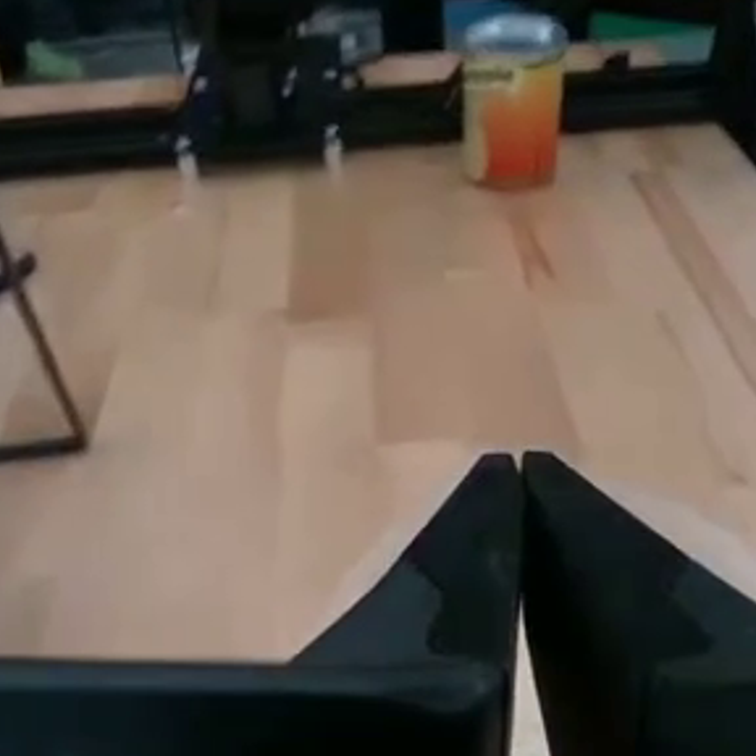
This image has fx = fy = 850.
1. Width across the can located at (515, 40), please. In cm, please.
6.3 centimetres
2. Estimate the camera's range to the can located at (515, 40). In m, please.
0.535 metres
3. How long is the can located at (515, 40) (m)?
0.113 metres
